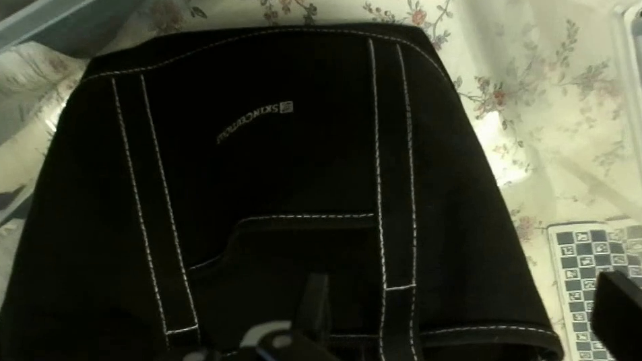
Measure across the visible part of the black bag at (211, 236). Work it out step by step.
Actual span ≈ 35.7 cm
Edges: (12, 273), (495, 184)
Apparent span = sqrt((495 - 12)^2 + (273 - 184)^2) = 491 px
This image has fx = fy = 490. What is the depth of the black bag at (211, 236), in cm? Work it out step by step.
Distance = focal length * actual span / apparent span = 490 * 35.7 / 491 = 35.6 cm
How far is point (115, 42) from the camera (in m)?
0.481
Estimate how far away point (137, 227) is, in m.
0.399
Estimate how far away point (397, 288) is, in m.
0.326
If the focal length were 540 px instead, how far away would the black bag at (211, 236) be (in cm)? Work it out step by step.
Distance = focal length * actual span / apparent span = 540 * 35.7 / 491 = 39.3 cm
